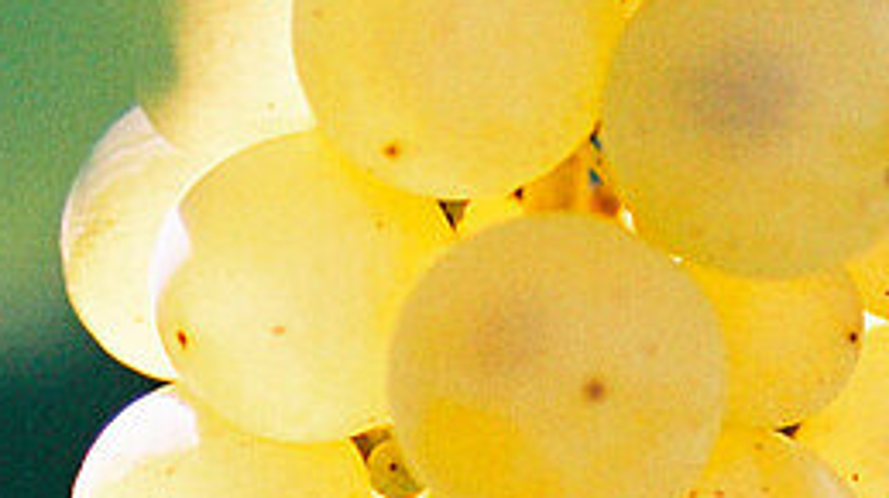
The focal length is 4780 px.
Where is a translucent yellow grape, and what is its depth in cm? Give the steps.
Pixel: (554, 379)
Edge pixels: (393, 355), (722, 406)
Apparent span = sqrt((722 - 393)^2 + (406 - 355)^2) = 333 px
True span ≈ 1.6 cm
Distance from the camera = focal length * true span / apparent span = 4780 * 1.6 / 333 = 23.0 cm
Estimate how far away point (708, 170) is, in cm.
22.8
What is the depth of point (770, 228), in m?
0.23
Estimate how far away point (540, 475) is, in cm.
22.7
